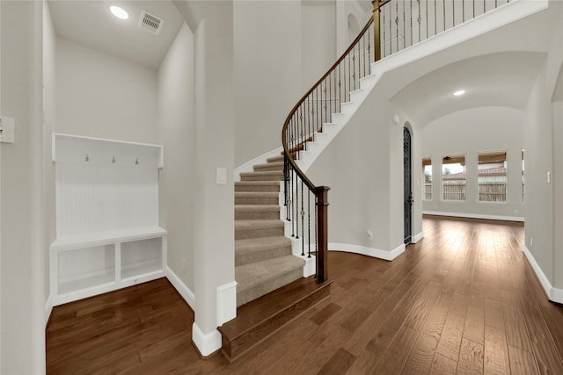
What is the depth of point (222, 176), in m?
1.57
